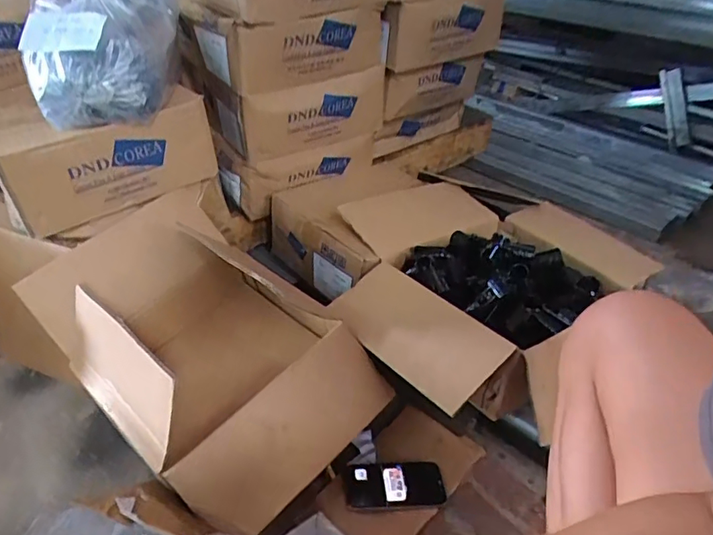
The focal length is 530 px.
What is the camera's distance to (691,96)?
58.43 inches

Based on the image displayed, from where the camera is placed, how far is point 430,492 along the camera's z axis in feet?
2.554

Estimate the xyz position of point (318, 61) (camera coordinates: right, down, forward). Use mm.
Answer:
(-76, -413, 1051)

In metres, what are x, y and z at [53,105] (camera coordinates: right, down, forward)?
(-0.452, -0.242, 0.777)

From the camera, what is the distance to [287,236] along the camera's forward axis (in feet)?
3.467

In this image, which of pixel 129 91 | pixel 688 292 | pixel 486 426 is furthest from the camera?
pixel 688 292

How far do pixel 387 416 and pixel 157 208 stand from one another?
21.10 inches

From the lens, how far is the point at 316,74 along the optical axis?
3.526ft

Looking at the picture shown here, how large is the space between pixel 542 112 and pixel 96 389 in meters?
1.877

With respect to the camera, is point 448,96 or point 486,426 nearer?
point 486,426

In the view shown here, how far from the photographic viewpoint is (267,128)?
1001 millimetres

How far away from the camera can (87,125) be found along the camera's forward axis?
2.617ft

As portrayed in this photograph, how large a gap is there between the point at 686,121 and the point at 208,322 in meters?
1.440

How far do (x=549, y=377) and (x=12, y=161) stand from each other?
0.804 meters

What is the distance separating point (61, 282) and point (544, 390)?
74.0 cm

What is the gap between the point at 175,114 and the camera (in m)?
0.864

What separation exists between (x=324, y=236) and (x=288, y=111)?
0.260 metres

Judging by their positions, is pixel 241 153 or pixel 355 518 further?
pixel 241 153

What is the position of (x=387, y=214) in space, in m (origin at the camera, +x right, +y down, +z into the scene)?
(0.063, -0.107, 1.064)

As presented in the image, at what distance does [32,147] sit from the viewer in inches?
29.17

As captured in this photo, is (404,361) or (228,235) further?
(228,235)

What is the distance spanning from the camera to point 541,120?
2052mm

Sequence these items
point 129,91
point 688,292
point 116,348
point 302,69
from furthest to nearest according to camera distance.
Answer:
point 688,292 → point 302,69 → point 129,91 → point 116,348
